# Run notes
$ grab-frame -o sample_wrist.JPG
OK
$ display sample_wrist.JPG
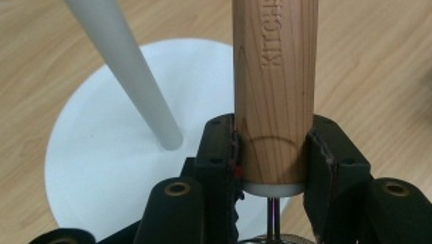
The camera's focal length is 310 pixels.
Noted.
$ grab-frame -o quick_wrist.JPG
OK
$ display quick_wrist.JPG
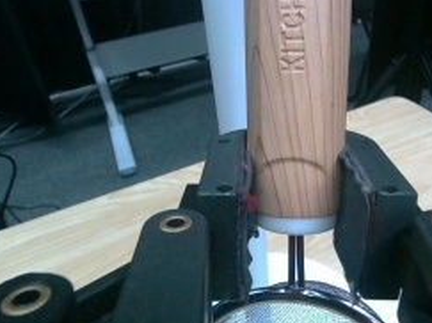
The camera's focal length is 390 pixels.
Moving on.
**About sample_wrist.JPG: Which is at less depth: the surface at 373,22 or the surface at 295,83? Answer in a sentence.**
Of the surface at 373,22 and the surface at 295,83, the shallower in depth is the surface at 295,83.

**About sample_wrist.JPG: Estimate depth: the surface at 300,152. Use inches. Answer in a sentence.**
Measured from the camera, the surface at 300,152 is 3.6 inches away.

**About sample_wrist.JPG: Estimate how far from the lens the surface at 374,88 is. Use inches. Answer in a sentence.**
The camera depth at the surface at 374,88 is 10.6 inches.

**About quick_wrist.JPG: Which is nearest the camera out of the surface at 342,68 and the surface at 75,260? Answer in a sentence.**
Of the surface at 342,68 and the surface at 75,260, the camera is closer to the surface at 342,68.

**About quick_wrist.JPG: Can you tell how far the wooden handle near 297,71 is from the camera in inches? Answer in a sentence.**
The camera is separated from the wooden handle near 297,71 by 3.3 inches.

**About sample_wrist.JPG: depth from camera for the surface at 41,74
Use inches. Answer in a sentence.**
The camera depth at the surface at 41,74 is 12.4 inches.

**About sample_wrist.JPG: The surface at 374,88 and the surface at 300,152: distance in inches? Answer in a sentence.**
The segment joining the surface at 374,88 and the surface at 300,152 has a length of 8.5 inches.

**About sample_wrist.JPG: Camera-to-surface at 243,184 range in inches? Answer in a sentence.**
The surface at 243,184 has a depth from the camera of 3.7 inches.

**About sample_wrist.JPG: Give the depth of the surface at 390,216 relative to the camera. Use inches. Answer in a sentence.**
Relative to the camera, the surface at 390,216 sits at a depth of 2.3 inches.

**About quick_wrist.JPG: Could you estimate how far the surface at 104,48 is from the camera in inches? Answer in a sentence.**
Looking through the camera, the surface at 104,48 is about 62.2 inches away.

